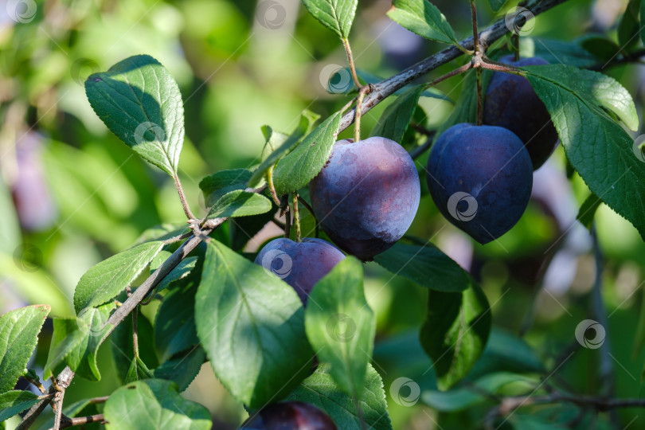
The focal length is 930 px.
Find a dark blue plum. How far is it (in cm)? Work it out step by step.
Pixel: (366, 196)
Edge pixels: (352, 253), (381, 137)
Apparent size = sqrt((381 - 352)^2 + (253 - 137)^2) = 120 px
Physical size: about 3.9 cm
Distance = focal length * physical size / apparent size = 930 * 3.9 / 120 = 30.2 cm
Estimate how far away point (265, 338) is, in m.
0.265
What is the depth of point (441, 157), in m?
0.331
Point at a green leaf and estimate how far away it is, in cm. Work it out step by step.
Pixel: (251, 327)
Edge pixels: (213, 240), (279, 397)
Apparent size = sqrt((279 - 213)^2 + (397 - 240)^2) = 170 px
Physical size: about 4.9 cm
Distance = focal length * physical size / apparent size = 930 * 4.9 / 170 = 26.8 cm
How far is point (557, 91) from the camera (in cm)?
31.7
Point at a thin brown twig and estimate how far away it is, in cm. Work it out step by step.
Pixel: (296, 216)
Edge pixels: (294, 191), (299, 241)
Apparent size = sqrt((299 - 294)^2 + (241 - 191)^2) = 50 px
Physical size: about 1.7 cm
Distance = focal length * physical size / apparent size = 930 * 1.7 / 50 = 31.6 cm
